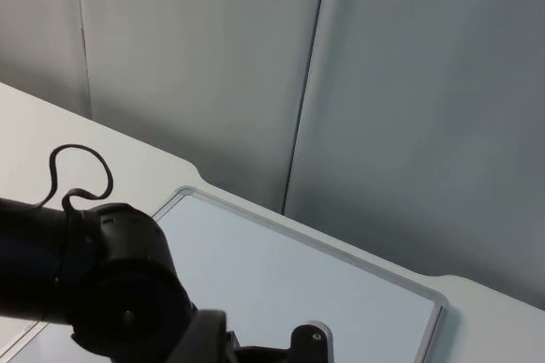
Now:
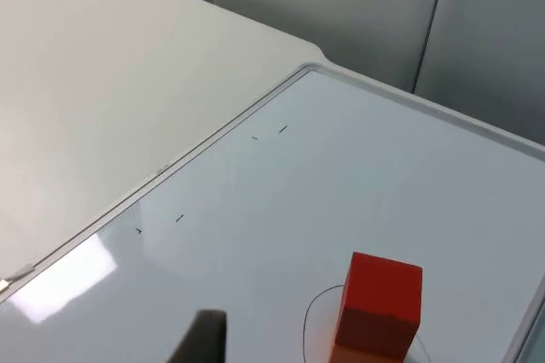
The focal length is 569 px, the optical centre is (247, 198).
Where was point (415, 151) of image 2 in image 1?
[284, 279]
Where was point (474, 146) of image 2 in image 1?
[336, 270]
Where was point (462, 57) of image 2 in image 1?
[323, 179]
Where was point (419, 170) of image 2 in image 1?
[288, 301]
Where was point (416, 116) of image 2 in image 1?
[284, 240]
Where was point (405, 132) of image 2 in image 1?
[274, 259]
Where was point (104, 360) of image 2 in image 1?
out of view
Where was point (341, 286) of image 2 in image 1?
out of view
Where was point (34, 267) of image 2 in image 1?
out of view
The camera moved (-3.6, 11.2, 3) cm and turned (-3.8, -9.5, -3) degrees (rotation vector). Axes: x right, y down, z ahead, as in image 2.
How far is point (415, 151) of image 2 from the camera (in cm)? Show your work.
In image 1: (284, 279)
Lens distortion: small
With the camera's turn undone = (284, 279) rotated by (3.8, 9.5, 3) degrees = (377, 247)
Shift in y = 247 - 151 = 96 px
Pixels from centre = 247 - 198 = 49 px
Depth = (focal length · move down - pixels from centre · move ahead) / shift = (569 · 11.2 - 49 · 3) / 96 = (6372.8 - 147) / 96 = 6225.8 / 96 = 64.9 cm
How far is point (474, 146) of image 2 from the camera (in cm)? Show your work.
In image 1: (336, 270)
Lens distortion: small
With the camera's turn undone = (336, 270) rotated by (3.8, 9.5, 3) degrees = (432, 241)
Shift in y = 241 - 146 = 95 px
Pixels from centre = 241 - 198 = 43 px
Depth = (focal length · move down - pixels from centre · move ahead) / shift = (569 · 11.2 - 43 · 3) / 95 = (6372.8 - 129) / 95 = 6243.8 / 95 = 65.7 cm
